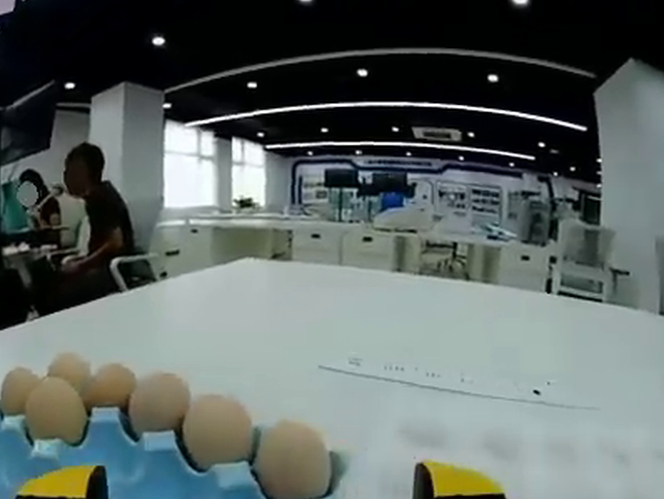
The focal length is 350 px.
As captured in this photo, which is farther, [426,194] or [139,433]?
[426,194]

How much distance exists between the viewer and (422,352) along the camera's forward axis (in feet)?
1.332

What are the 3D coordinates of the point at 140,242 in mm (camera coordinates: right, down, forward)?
(-1138, -69, 1905)

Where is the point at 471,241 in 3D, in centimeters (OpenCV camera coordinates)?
(108.8, -9.5, 260.0)

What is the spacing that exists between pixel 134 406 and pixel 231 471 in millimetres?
77

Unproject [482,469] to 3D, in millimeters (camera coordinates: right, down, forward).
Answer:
(93, 117, 158)

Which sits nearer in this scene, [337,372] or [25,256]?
[337,372]

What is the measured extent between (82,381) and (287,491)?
17.1 centimetres

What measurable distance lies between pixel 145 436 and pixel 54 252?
2096mm

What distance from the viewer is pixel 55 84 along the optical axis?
111.3 cm

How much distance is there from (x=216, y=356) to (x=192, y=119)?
6209mm

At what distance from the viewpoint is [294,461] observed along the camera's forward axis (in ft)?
0.484

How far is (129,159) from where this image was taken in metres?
3.654

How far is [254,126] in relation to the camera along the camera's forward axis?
6.067 metres

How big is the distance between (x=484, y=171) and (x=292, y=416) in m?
6.649

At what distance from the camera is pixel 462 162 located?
6107 mm

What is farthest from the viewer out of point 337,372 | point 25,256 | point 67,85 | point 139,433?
point 67,85

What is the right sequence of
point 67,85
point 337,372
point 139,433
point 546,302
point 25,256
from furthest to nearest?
point 67,85
point 25,256
point 546,302
point 337,372
point 139,433

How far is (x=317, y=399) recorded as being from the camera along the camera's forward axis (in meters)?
0.286

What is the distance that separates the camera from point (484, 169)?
6017mm

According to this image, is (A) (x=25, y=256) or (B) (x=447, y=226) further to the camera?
(B) (x=447, y=226)

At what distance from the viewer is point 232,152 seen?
5993 millimetres

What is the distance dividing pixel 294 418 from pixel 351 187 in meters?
5.720
